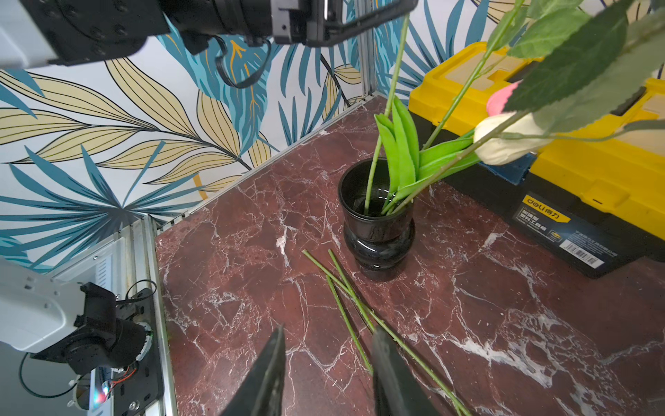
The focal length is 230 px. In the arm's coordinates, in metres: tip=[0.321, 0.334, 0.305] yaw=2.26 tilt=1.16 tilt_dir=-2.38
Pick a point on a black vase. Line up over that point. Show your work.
Black vase: at (377, 237)
Where the gripper would land: (364, 389)
Error right in the image ≈ 0.036 m
Error up in the image ≈ 0.133 m
Image right, in the arm's axes = (cos(yaw), sin(yaw)) = (cos(2.26), sin(2.26)) = (-0.636, 0.772)
Image up, in the arm's axes = (-sin(yaw), cos(yaw)) = (-0.772, -0.636)
Move = error right * image right + error up * image up = 0.036 * (-0.636, 0.772) + 0.133 * (-0.772, -0.636) = (-0.126, -0.057) m
New position = tip + move = (0.321, 0.334) + (-0.126, -0.057) = (0.195, 0.277) m
Distance to move = sqrt((-0.126)^2 + (-0.057)^2) = 0.138 m
Already lined up (within 0.02 m)? 0.138 >= 0.02, so no
